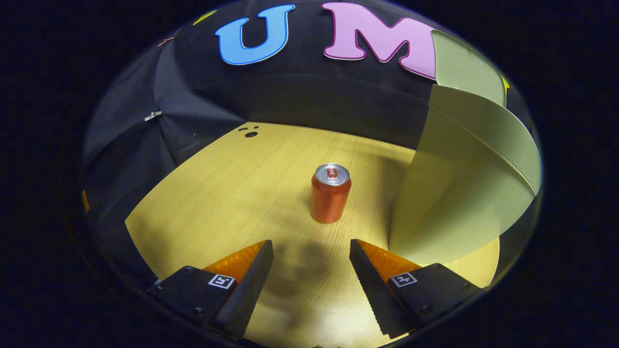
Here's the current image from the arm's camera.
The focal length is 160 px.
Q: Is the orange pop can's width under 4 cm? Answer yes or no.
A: no
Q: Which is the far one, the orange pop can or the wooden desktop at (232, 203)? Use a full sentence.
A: Of the orange pop can and the wooden desktop, the one with the larger depth is the wooden desktop.
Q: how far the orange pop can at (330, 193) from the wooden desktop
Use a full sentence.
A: The distance of the orange pop can from the wooden desktop is about 23.1 cm.
